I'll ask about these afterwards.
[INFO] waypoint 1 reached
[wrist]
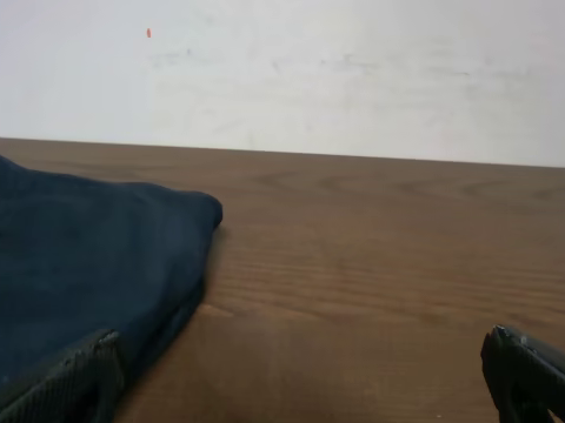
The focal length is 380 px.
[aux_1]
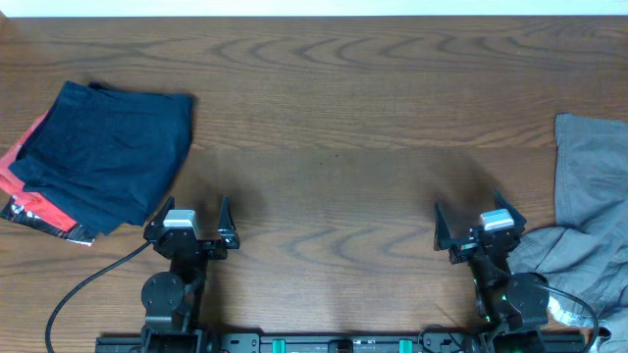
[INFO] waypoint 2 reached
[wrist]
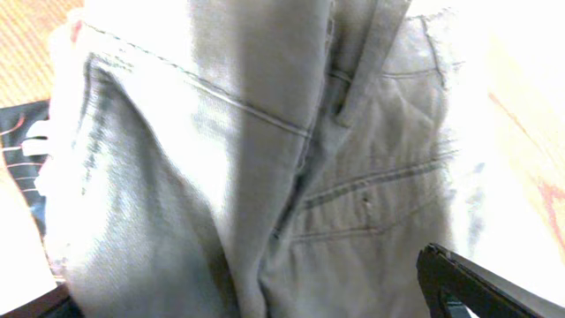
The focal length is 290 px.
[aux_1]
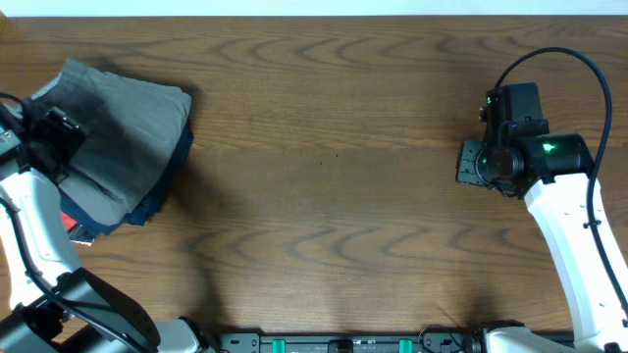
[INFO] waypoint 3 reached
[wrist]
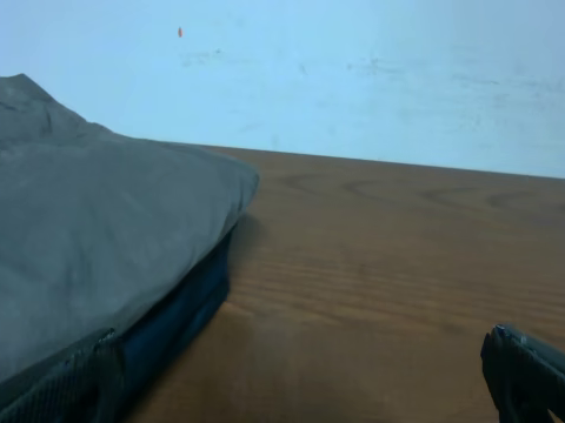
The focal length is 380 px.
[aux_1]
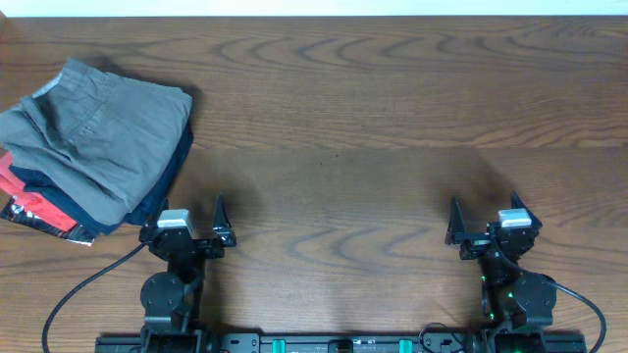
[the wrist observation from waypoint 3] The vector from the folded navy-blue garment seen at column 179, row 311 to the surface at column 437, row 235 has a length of 309 mm.
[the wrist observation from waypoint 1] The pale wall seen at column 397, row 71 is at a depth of 540 mm.
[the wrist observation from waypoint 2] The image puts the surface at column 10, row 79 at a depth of 210 mm.
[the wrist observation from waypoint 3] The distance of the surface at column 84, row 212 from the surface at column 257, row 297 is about 160 mm.
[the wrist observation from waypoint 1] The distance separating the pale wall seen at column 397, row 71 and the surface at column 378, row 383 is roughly 436 mm.
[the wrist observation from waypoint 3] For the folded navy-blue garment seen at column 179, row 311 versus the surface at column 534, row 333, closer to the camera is the folded navy-blue garment seen at column 179, row 311.
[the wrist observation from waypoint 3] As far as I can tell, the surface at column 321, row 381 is 271 mm from the camera.
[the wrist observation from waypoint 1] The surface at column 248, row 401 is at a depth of 255 mm.
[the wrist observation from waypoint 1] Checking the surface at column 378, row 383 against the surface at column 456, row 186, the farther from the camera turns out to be the surface at column 456, row 186.
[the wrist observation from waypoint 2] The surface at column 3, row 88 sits 208 mm from the camera.
